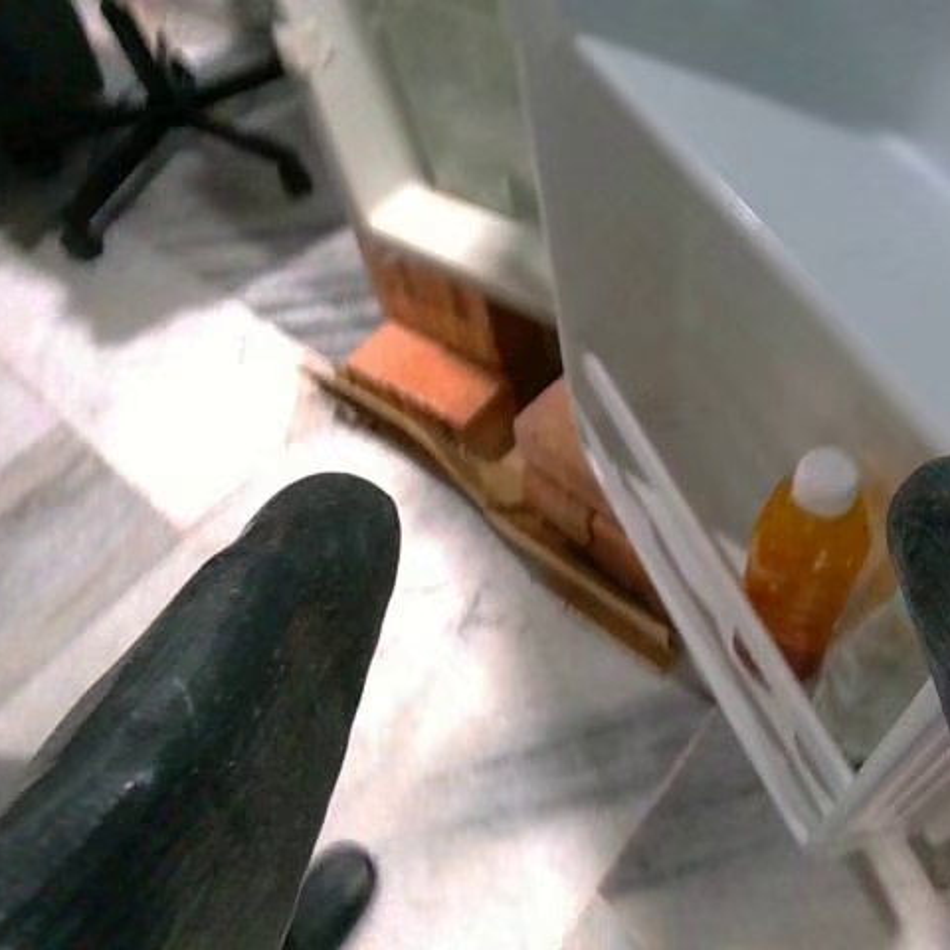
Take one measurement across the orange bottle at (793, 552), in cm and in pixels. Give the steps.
True size ≈ 5.4 cm
Endpoints: (753, 535), (853, 578)
Size in the image = √((853 − 753)² + (578 − 535)²) = 109 px
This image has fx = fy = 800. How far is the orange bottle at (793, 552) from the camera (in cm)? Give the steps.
Distance from the camera = focal length × true size ÷ size in the image = 800 × 5.4 ÷ 109 = 39.6 cm
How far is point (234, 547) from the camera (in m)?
0.080
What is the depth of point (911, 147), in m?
0.277
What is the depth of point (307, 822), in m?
0.079
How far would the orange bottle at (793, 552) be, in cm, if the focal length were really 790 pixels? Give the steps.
Distance from the camera = focal length × true size ÷ size in the image = 790 × 5.4 ÷ 109 = 39.1 cm
